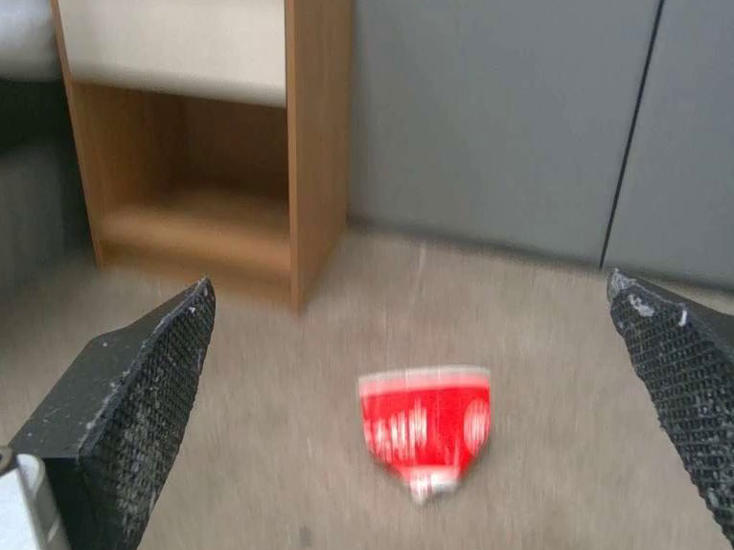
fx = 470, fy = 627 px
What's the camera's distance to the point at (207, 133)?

96.4 cm.

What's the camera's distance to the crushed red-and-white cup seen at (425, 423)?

53.9 cm.

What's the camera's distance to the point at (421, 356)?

69.9 cm.

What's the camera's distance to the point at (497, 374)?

68.5 cm.

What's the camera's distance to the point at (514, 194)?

90.3 cm.

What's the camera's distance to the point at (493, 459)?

57.2 cm.

